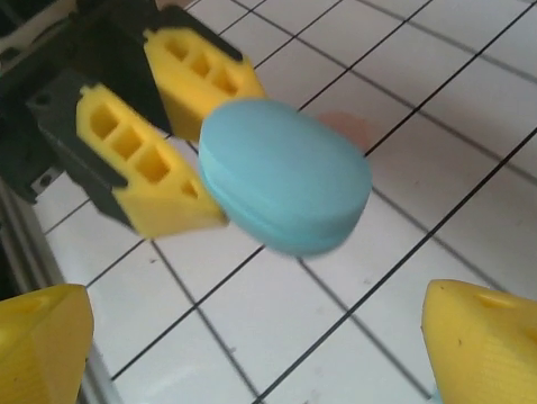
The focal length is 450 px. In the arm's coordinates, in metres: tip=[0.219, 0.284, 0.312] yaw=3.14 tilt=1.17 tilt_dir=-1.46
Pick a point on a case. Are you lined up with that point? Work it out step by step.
Case: pixel (283, 177)
Where the gripper would land if it went straight down: below the image
Offset right in the image ≈ 0.005 m
Offset up in the image ≈ 0.042 m
Image right, in the arm's axes = (cos(yaw), sin(yaw)) = (cos(3.14), sin(3.14)) = (-1.000, 0.002)
Image up, in the arm's axes = (-sin(yaw), cos(yaw)) = (-0.002, -1.000)
Move = offset right × image right + offset up × image up = 0.005 × (-1.000, 0.002) + 0.042 × (-0.002, -1.000) = (-0.005, -0.042) m
Goal = tip + move = (0.219, 0.284) + (-0.005, -0.042) = (0.214, 0.242) m
Length of the move = √((-0.005)² + (-0.042)²) = 0.042 m
Lined up (within 0.02 m)? 0.042 ≥ 0.02, so no
